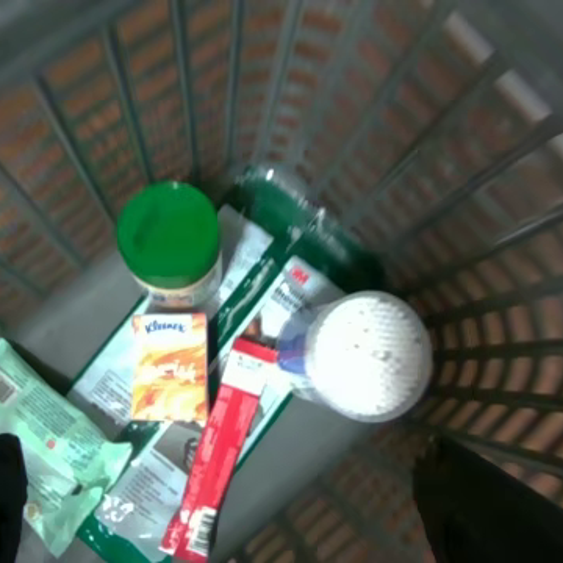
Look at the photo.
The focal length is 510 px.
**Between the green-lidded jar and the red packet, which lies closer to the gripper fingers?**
The green-lidded jar

